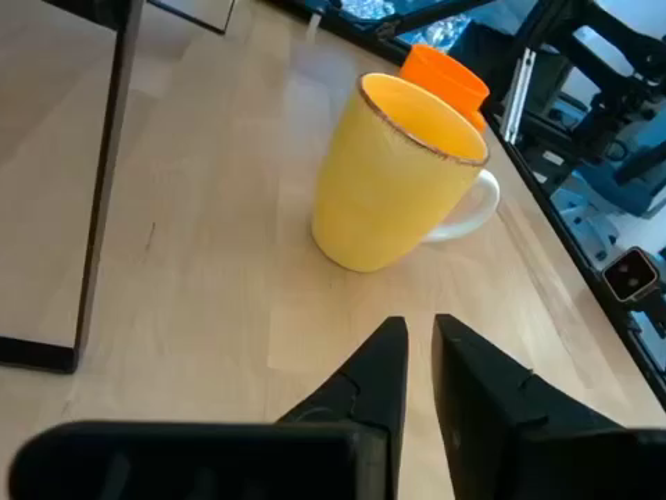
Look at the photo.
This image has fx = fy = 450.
ok so the spot at pixel [414, 63] and the spot at pixel [498, 372], which one is further away from the camera in this shot the spot at pixel [414, 63]
ok so the spot at pixel [369, 288] and the spot at pixel [136, 71], which one is further away from the camera in this shot the spot at pixel [136, 71]
ok so the spot at pixel [75, 67] and the spot at pixel [344, 132], which one is further away from the camera in this shot the spot at pixel [75, 67]
How far apart, point to point, are the spot at pixel [543, 402] and the spot at pixel [344, 132]? 21 cm
